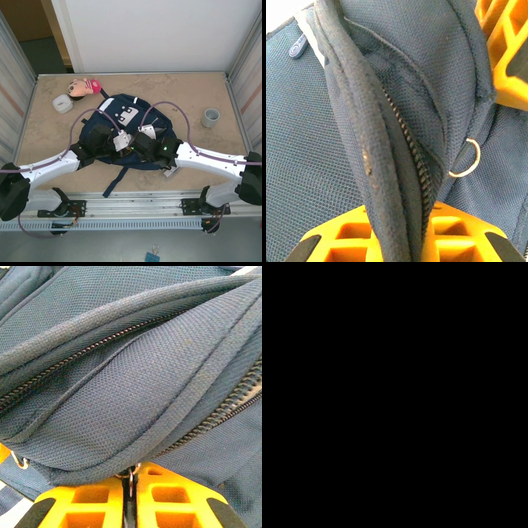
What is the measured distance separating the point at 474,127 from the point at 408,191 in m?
0.04

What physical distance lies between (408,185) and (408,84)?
3.6 centimetres

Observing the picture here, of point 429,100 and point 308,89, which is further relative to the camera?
point 308,89

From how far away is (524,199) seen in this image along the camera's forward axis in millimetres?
134

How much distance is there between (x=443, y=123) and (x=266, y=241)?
0.396 ft

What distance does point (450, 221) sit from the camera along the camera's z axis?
0.07 meters

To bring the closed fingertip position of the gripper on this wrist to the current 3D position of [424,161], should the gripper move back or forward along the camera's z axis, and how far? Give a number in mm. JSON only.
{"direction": "back", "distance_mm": 24}

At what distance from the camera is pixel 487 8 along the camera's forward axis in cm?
8.2

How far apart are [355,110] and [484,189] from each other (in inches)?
4.04

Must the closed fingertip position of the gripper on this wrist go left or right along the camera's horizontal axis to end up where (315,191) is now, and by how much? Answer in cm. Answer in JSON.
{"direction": "left", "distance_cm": 4.8}

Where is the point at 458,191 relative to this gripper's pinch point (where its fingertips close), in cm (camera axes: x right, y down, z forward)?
(3.4, 0.1, 2.9)

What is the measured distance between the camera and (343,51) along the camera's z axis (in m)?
0.07

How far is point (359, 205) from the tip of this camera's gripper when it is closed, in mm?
28

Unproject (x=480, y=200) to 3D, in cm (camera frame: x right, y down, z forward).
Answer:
(5.0, 4.2, 12.7)

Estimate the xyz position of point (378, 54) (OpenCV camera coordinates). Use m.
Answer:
(-0.007, -0.030, 0.082)

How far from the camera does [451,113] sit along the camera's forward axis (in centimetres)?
7.5

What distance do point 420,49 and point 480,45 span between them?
21 millimetres

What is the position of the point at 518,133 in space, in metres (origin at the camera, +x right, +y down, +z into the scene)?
(0.078, 0.001, 0.134)

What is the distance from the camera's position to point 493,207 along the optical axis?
0.13 m

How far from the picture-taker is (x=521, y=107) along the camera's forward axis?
70mm

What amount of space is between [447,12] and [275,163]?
12.9 centimetres

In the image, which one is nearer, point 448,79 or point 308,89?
point 448,79

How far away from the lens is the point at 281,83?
0.533ft

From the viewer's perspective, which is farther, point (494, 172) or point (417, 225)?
point (494, 172)

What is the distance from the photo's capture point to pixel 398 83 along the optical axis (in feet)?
0.25
